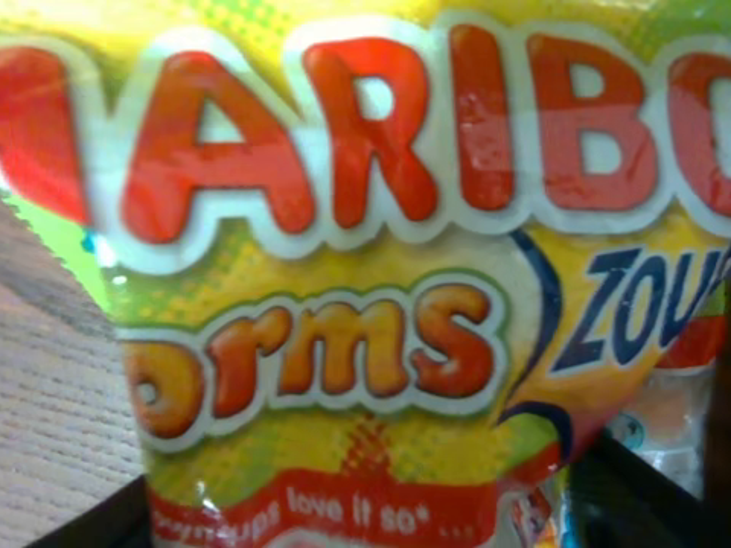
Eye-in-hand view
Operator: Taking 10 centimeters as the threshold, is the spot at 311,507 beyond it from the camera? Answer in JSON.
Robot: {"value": false}
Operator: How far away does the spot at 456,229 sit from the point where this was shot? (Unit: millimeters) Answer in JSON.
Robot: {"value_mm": 57}
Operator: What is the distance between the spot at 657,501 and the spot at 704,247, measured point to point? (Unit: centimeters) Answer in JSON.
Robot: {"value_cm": 3}
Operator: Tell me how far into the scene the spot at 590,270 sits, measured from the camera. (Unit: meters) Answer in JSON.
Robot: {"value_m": 0.06}
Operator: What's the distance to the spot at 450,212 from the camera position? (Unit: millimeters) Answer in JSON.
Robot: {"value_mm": 57}
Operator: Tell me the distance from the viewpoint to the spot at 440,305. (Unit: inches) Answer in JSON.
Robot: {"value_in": 2}
